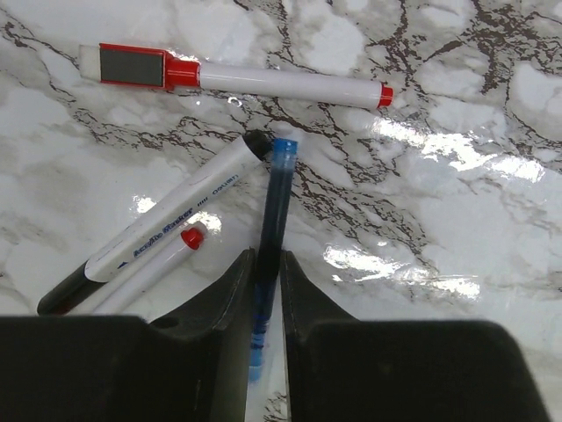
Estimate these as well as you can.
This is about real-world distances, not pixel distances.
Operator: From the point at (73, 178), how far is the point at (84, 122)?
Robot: They're about 24 millimetres apart.
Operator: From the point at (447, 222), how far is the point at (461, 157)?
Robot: They're about 28 millimetres apart.
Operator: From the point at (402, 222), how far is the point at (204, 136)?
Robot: They're about 91 millimetres apart.
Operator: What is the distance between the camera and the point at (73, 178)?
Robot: Depth: 141 millimetres.
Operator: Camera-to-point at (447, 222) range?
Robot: Depth: 150 millimetres.
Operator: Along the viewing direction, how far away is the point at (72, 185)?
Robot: That's 142 millimetres.
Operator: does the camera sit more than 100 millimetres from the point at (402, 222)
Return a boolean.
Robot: True
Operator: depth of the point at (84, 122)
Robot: 135 millimetres or so.
